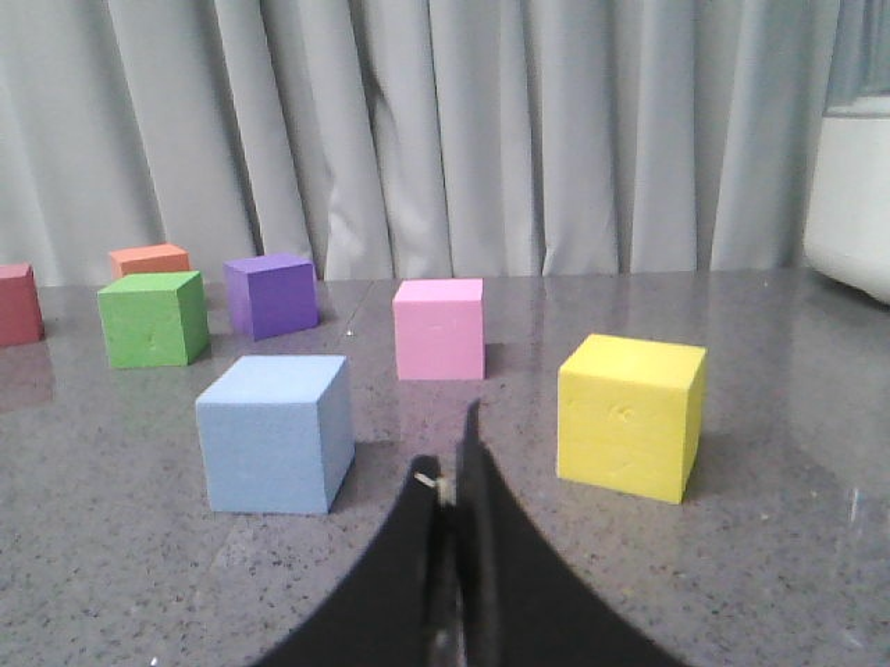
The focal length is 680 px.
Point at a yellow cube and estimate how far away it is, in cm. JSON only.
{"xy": [632, 395], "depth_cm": 32.5}
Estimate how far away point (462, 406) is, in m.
0.446
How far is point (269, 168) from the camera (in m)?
0.757
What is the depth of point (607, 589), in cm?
27.4
